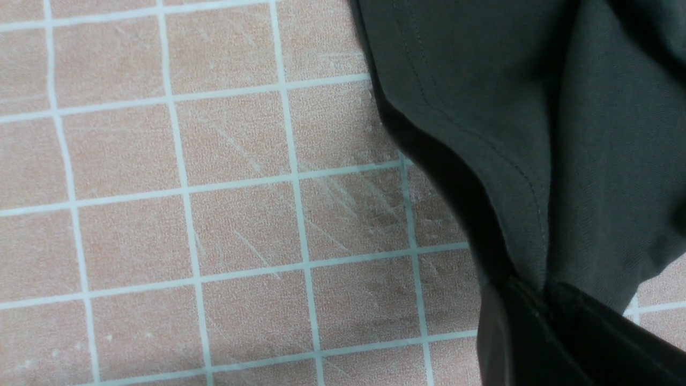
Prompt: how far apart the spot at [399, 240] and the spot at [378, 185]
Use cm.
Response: 2.7 cm

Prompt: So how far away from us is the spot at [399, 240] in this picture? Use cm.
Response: 21.7 cm

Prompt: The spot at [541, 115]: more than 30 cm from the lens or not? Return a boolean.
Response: false

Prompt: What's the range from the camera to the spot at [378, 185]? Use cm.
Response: 21.7 cm

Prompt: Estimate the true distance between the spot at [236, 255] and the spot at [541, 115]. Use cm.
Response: 14.4 cm

